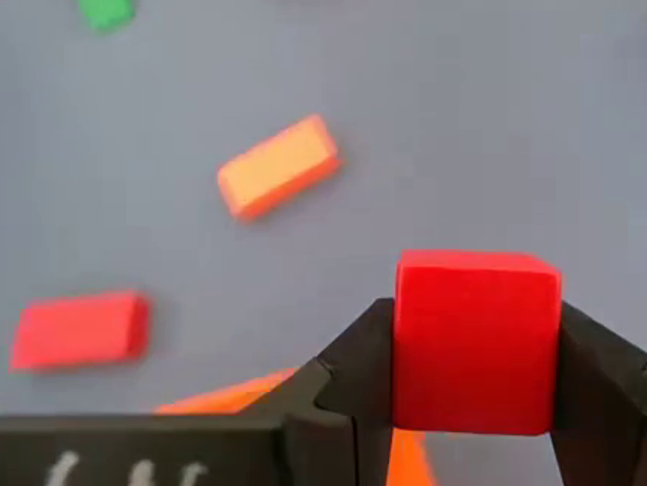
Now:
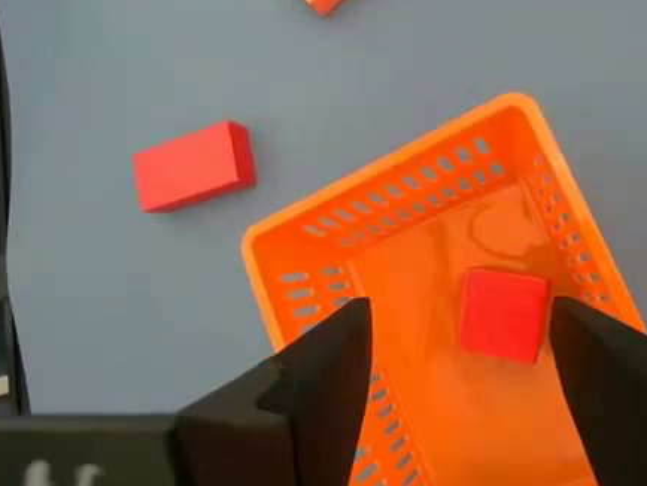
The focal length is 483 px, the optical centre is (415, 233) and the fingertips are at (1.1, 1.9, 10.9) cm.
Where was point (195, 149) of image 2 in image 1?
[91, 315]
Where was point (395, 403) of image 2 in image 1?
out of view
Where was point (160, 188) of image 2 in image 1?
[40, 348]
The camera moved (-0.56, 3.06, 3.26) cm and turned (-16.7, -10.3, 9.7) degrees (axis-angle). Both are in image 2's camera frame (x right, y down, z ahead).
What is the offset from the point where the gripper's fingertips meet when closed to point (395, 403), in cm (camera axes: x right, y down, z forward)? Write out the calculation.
Same point in image 1: out of view, so can't triangulate
Depth ~ 20.0 cm
Right of the camera = (x - centre x) * depth / focal length = (395 - 415) * 20.0 / 483 = -0.8 cm
Down from the camera = (y - centre y) * depth / focal length = (403 - 233) * 20.0 / 483 = 7.0 cm
From the fingertips = (right, down, depth) - fingertips = (-0.8, 7.0, 20.0) - (1.1, 1.9, 10.9) = (-1.9, 5.1, 9.1) cm
Would the fingertips close on that exact spot? no
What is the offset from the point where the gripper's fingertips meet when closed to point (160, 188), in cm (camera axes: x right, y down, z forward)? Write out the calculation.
Same point in image 1: (40, 348)
Lens distortion: small
Corrected for the turn = (40, 348) rotated by (16.7, 10.3, -9.7) degrees = (184, 247)
Parallax in y = 247 - 188 = 59 px
Pixels from centre = 247 - 233 = 14 px
Depth = (focal length * move down - pixels from centre * move ahead) / parallax = (483 * 3.06 - 14 * 3.26) / 59 = (1477.98 - 45.64) / 59 = 1432.34 / 59 = 24.3 cm
Right of the camera = (x - centre x) * depth / focal length = (160 - 415) * 24.3 / 483 = -12.8 cm
Down from the camera = (y - centre y) * depth / focal length = (188 - 233) * 24.3 / 483 = -2.3 cm
From the fingertips = (right, down, depth) - fingertips = (-12.8, -2.3, 24.3) - (1.1, 1.9, 10.9) = (-13.9, -4.2, 13.4) cm
Would the fingertips close on that exact spot? no
